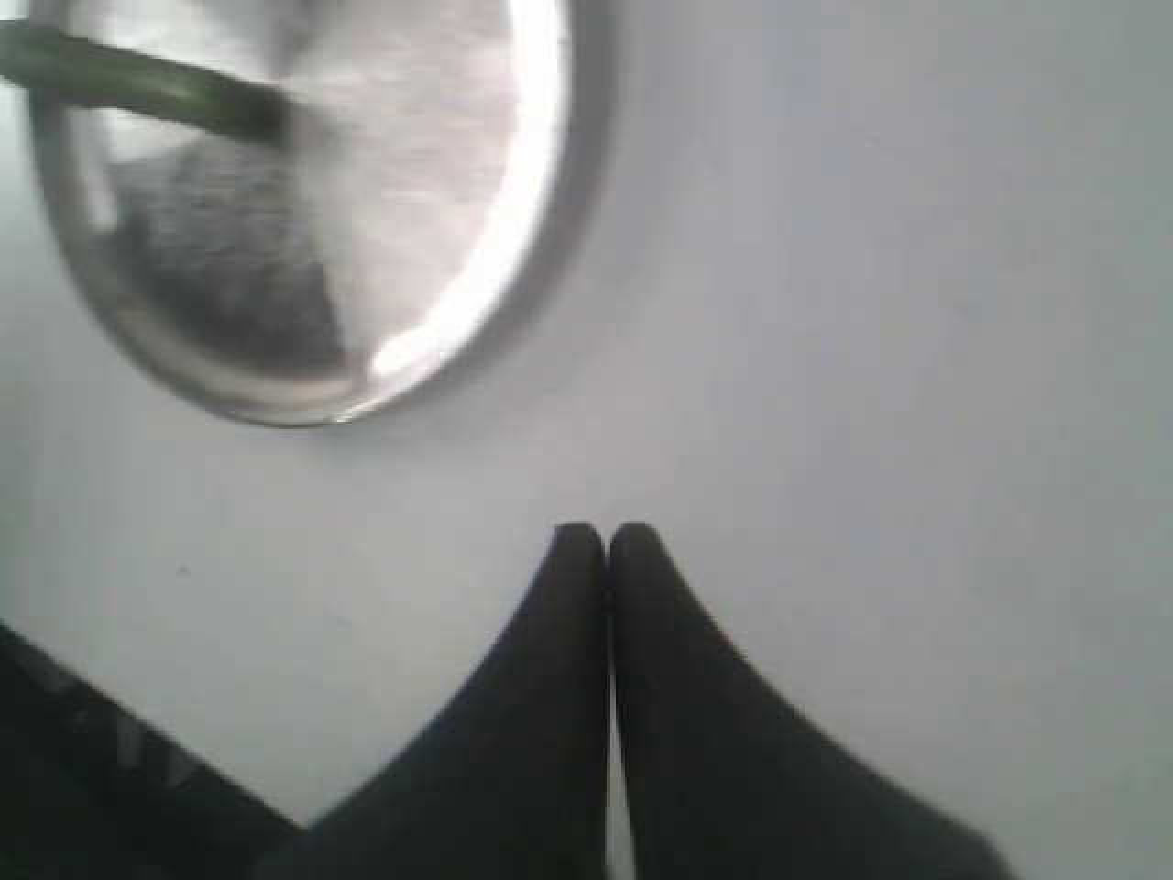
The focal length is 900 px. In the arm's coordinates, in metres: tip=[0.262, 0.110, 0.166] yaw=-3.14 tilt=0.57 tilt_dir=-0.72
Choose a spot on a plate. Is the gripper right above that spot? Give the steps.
Plate: pixel (460, 312)
Spot straight below the gripper: (818, 523)
Error right in the image: about -0.120 m
Error up in the image: about 0.065 m
Image right, in the arm's axes = (cos(yaw), sin(yaw)) = (cos(-3.14), sin(-3.14)) = (-1.000, -0.002)
Image up, in the arm's axes = (-sin(yaw), cos(yaw)) = (0.002, -1.000)
Move = error right * image right + error up * image up = -0.120 * (-1.000, -0.002) + 0.065 * (0.002, -1.000) = (0.120, -0.065) m
Goal = tip + move = (0.262, 0.110) + (0.120, -0.065) = (0.382, 0.045) m
Length of the move = sqrt(0.120^2 + (-0.065)^2) = 0.136 m
Lined up (within 0.02 m)? 0.136 >= 0.02, so no
